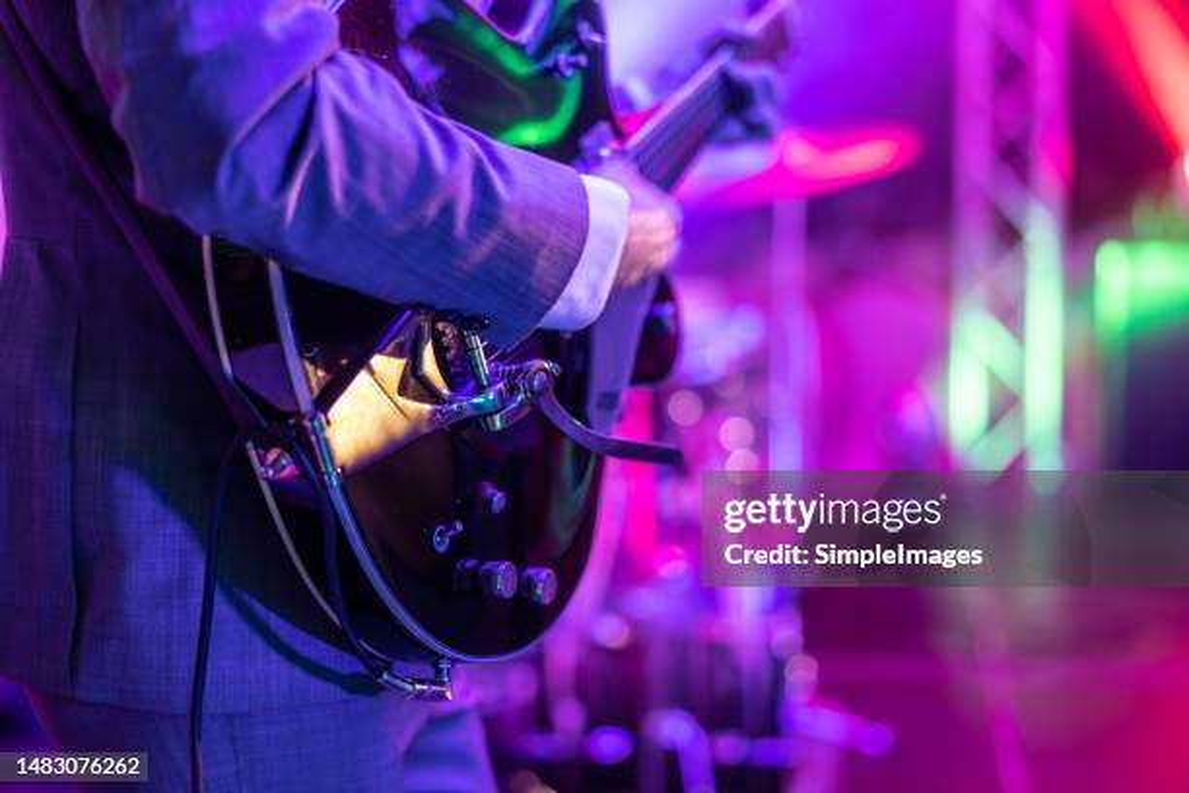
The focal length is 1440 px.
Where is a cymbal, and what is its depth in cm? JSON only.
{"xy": [799, 166], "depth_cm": 242.8}
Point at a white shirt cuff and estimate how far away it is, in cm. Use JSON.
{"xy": [593, 259], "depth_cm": 86.6}
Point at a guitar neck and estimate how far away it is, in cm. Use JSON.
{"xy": [682, 123], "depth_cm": 129.4}
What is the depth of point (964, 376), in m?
3.309
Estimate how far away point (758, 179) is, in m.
2.436
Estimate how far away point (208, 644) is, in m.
0.826
